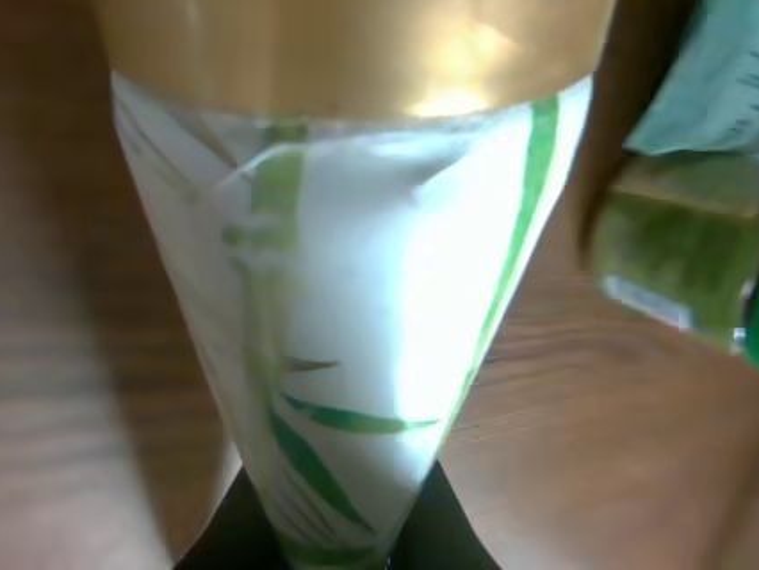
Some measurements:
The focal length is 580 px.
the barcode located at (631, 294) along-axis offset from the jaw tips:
11.9 cm
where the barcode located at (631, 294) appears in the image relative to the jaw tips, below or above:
Above
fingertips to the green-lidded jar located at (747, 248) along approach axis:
9.0 cm
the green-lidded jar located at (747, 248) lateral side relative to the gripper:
Right
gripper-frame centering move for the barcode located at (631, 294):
11.3 cm to the right / 3.5 cm down
